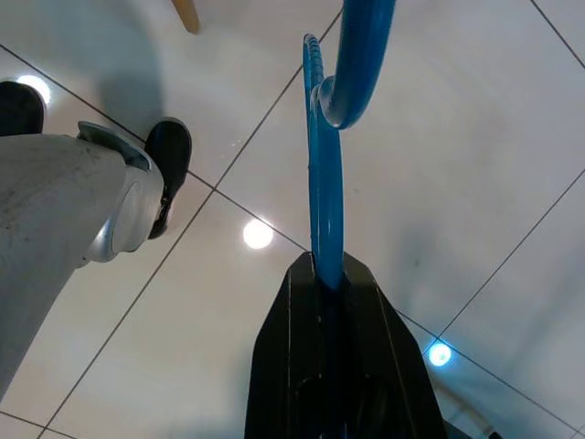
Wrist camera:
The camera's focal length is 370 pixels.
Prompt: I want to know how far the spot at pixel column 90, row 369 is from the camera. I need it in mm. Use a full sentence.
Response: Measured from the camera, the spot at pixel column 90, row 369 is 667 mm away.

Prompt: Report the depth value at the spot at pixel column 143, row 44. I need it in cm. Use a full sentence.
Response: The spot at pixel column 143, row 44 is at a depth of 54.5 cm.

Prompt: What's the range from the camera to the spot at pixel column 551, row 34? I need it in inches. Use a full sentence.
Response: The z-distance from the camera to the spot at pixel column 551, row 34 is 25.0 in.

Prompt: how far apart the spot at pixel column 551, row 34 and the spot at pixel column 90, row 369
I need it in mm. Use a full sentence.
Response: The distance separating the spot at pixel column 551, row 34 and the spot at pixel column 90, row 369 is roughly 1011 mm.

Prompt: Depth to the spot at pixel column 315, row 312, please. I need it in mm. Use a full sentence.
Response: The distance from the camera to the spot at pixel column 315, row 312 is 75 mm.

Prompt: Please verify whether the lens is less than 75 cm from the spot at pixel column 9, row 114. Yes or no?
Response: yes

